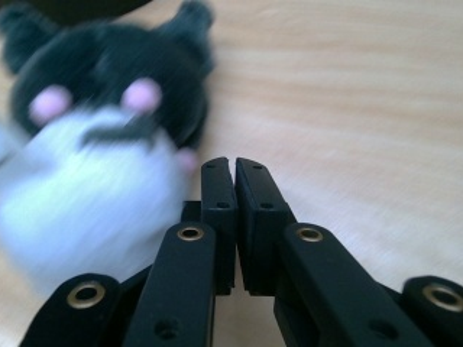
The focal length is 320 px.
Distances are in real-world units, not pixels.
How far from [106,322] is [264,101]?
12.1 centimetres

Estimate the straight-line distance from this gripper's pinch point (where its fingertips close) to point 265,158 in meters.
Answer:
0.029

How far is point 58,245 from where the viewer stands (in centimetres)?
7.7

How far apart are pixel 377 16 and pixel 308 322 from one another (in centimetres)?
17.9

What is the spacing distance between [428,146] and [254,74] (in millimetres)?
83

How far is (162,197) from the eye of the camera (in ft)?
0.271

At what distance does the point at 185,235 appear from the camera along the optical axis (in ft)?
0.236

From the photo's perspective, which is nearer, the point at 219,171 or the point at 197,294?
the point at 197,294

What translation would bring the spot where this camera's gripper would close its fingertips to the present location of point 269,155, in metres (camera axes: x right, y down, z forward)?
(0.017, -0.014, 0.022)

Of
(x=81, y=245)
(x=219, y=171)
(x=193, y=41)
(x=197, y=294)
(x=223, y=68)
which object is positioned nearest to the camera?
(x=197, y=294)

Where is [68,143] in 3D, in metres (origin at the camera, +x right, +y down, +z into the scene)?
(-0.050, -0.009, 0.092)

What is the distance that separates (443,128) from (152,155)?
127mm

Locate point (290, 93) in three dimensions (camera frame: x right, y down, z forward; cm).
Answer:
(2.7, -3.8, 15.3)

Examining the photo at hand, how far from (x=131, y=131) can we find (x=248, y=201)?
1.43 inches

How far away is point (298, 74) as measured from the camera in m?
0.159

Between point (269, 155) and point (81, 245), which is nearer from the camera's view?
point (81, 245)

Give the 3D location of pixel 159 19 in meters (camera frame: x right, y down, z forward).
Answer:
(-0.043, -0.092, 0.184)

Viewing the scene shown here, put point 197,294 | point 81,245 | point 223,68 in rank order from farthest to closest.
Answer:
point 223,68, point 81,245, point 197,294

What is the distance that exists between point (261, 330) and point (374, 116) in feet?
0.336

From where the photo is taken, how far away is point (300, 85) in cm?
15.5

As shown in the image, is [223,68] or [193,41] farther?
[223,68]

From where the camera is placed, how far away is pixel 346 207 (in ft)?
0.402

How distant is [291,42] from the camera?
0.172 m

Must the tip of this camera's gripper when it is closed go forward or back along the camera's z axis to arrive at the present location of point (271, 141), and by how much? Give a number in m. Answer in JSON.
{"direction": "forward", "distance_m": 0.026}

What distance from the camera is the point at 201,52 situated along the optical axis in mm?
128

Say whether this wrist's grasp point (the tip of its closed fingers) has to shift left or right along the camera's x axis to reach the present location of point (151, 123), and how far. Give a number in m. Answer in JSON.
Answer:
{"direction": "left", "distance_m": 0.022}

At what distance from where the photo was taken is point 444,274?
11.1cm
